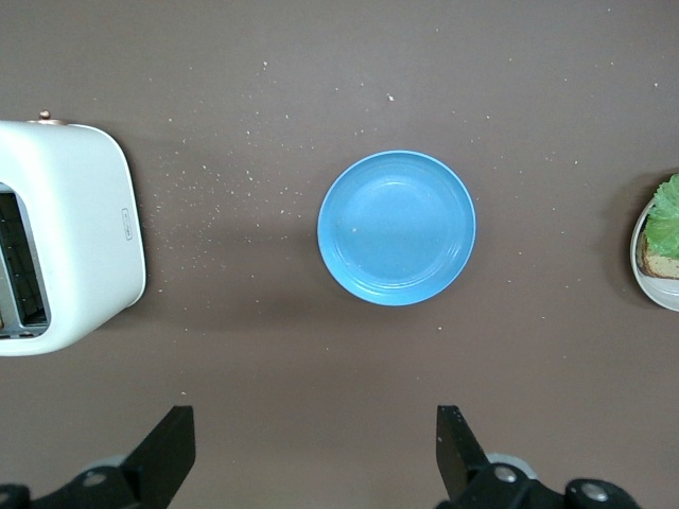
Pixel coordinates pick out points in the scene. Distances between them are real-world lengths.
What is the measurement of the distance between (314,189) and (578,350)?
0.442 metres

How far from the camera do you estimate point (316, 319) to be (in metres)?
0.570

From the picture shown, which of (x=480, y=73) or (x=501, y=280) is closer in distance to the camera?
(x=480, y=73)

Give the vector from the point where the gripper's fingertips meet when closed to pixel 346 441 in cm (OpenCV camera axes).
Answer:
(1.5, 21.5, 45.7)

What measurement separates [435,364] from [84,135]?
525mm

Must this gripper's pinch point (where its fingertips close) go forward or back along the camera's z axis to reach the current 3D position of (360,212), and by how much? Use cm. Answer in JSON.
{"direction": "forward", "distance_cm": 35.9}

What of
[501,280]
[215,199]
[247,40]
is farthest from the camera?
[501,280]

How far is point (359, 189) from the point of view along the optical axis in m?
0.515

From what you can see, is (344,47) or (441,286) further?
(441,286)

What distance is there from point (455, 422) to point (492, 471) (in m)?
0.026

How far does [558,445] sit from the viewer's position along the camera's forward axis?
0.630 meters

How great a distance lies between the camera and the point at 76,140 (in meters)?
0.422

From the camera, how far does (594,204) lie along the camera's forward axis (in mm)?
537

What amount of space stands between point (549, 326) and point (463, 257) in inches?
6.97

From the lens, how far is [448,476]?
0.436 ft

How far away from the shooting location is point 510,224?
1.775ft

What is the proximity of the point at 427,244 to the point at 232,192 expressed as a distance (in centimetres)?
25.8

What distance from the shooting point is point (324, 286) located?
558 mm

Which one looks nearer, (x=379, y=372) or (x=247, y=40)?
(x=247, y=40)

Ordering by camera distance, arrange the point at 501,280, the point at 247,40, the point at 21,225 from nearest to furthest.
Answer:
the point at 21,225 → the point at 247,40 → the point at 501,280

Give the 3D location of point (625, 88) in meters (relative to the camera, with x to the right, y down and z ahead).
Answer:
(0.347, -0.210, 0.501)

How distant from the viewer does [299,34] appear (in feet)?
1.570

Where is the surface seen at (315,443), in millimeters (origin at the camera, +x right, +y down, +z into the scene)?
(-42, 281, 621)

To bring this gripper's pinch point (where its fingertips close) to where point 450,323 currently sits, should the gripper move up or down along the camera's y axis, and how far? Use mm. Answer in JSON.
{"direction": "down", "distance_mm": 29}

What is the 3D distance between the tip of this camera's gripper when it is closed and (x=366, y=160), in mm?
378

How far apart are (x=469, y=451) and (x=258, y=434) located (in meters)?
0.566

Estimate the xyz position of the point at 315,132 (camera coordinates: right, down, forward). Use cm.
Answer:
(-3.4, -15.7, 50.7)
